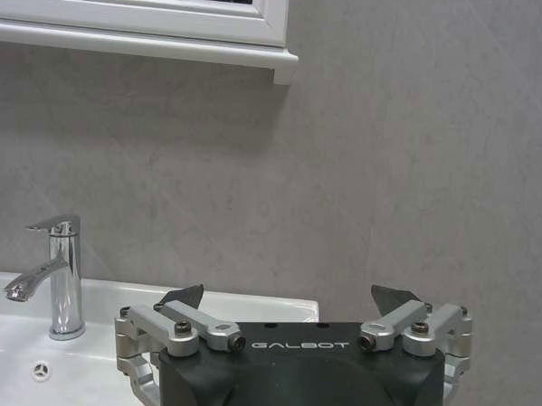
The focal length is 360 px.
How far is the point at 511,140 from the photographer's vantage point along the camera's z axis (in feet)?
1.992

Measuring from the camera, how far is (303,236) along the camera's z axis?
0.621 meters

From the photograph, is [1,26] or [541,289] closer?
[1,26]

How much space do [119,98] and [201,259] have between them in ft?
1.005

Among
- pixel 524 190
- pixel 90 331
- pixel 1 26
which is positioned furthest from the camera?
pixel 524 190

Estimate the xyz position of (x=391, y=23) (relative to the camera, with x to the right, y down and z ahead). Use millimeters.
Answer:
(198, -297, 585)

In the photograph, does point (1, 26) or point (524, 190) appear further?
point (524, 190)

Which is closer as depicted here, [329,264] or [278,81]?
[278,81]

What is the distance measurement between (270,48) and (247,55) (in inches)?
1.30

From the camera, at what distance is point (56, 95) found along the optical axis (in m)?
0.589

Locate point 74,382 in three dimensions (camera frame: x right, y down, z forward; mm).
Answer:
(-283, 258, 499)

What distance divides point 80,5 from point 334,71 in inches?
14.99

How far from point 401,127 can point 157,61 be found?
423 mm

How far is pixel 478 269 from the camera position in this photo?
0.630 metres

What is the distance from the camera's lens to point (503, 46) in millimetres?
592

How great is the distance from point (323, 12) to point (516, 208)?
475mm

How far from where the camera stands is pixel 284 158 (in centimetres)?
60.6

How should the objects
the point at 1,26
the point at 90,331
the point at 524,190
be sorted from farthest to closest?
the point at 524,190, the point at 90,331, the point at 1,26

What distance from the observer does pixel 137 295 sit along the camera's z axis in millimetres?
595

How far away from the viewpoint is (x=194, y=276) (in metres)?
0.624

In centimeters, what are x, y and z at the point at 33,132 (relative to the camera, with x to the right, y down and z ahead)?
(-40.1, -11.9, 59.4)

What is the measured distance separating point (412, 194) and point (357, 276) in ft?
0.565

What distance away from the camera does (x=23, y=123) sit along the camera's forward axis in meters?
0.592
